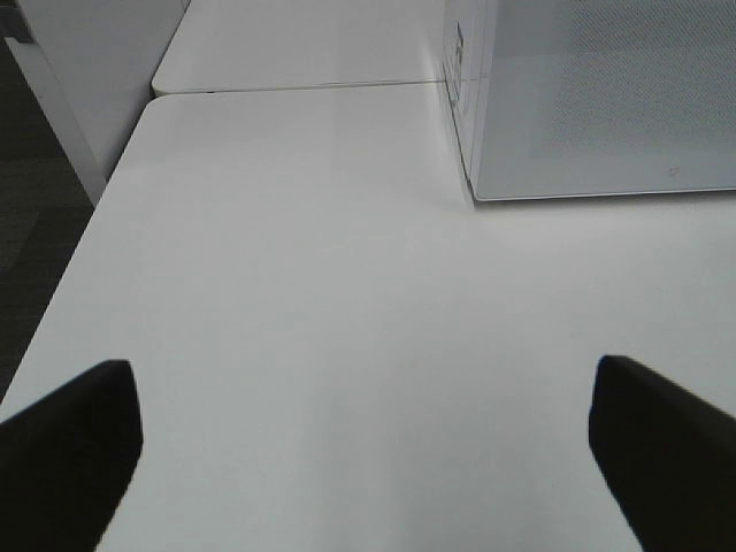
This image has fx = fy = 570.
Can you tell how far the microwave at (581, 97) is from the camera?
[A] 25 inches [B] 9 inches [C] 12 inches [D] 18 inches
[D]
How far do you have to raise or lower the gripper, in its own frame, to point straight at the microwave?
[A] up 1 inch [B] down 1 inch
[A]
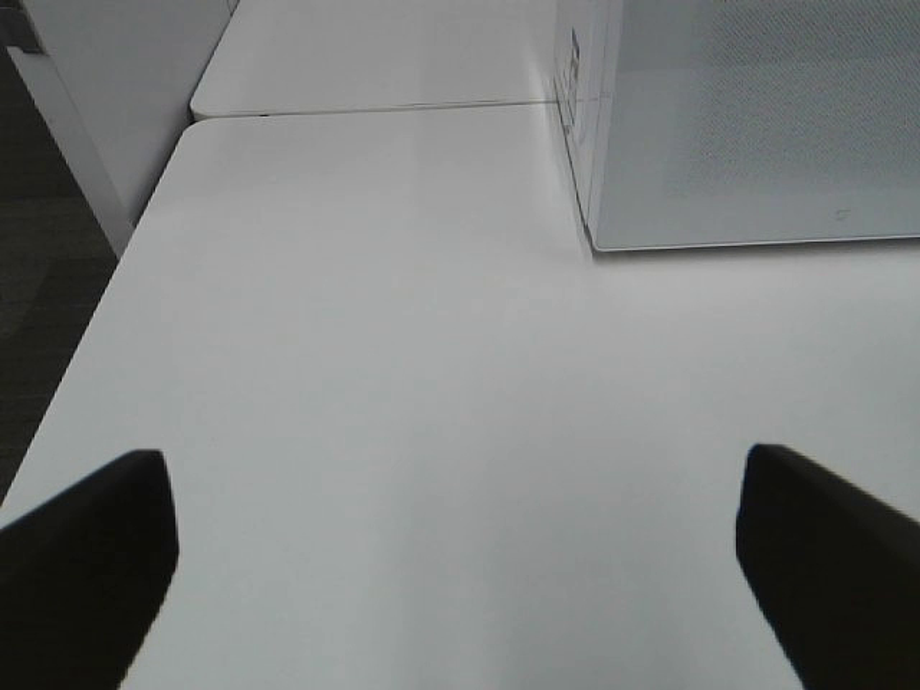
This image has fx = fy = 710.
Can you tell how far the microwave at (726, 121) is from the camera?
[A] 12 inches [B] 18 inches
[B]
How far do you have to raise or lower the gripper, in its own frame, to point straight at the microwave?
[A] down 1 inch [B] up 1 inch
[B]
